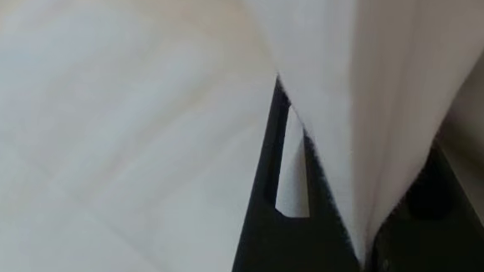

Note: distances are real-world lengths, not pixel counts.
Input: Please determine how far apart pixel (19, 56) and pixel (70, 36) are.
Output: roughly 0.9 inches
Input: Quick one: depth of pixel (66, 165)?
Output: roughly 8.4 inches
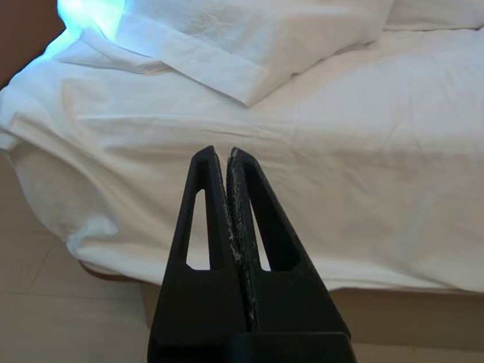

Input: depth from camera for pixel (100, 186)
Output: roughly 18.9 inches
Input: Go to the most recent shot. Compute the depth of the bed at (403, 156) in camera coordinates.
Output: roughly 18.0 inches
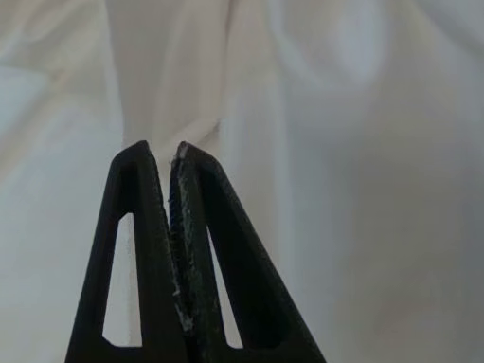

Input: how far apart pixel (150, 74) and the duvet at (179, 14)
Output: roughly 0.8 inches
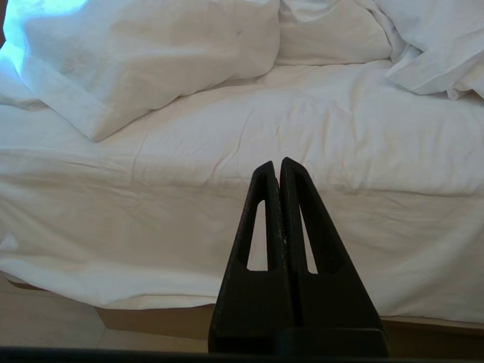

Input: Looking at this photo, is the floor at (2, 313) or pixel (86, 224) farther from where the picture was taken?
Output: the floor at (2, 313)
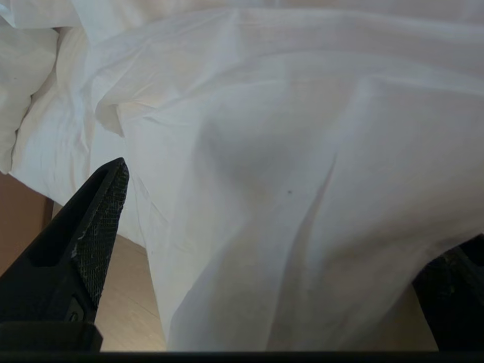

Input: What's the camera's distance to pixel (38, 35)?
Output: roughly 18.7 inches
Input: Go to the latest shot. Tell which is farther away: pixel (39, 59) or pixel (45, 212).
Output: pixel (45, 212)
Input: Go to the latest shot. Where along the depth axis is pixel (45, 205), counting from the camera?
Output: roughly 68.3 inches
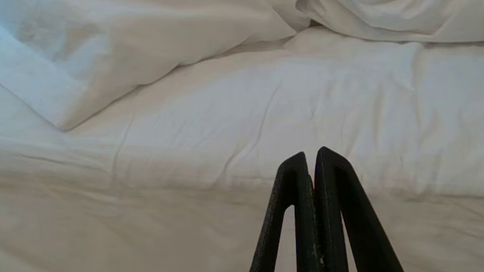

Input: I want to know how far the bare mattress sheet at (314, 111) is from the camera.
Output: roughly 17.0 inches
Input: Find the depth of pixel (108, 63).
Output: roughly 17.8 inches
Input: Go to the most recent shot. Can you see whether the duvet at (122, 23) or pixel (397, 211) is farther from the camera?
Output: the duvet at (122, 23)
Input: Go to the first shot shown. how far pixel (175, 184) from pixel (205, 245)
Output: roughly 1.0 inches
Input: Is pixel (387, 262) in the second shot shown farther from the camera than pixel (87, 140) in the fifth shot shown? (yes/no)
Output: yes
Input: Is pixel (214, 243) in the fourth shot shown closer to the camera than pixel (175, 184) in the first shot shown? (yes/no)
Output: no
